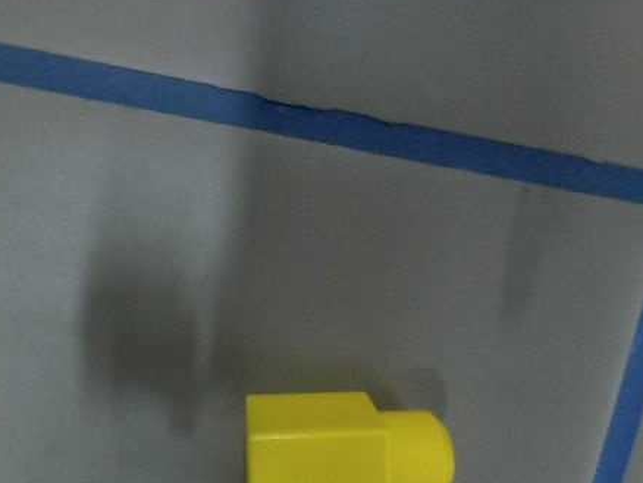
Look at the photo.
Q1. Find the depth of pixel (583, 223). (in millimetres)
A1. 207

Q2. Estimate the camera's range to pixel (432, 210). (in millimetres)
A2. 200

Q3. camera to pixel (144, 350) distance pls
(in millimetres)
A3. 195

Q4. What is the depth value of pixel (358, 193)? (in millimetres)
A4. 197

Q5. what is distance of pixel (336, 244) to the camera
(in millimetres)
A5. 198

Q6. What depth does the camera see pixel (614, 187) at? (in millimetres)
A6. 207

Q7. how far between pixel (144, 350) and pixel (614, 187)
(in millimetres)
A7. 146

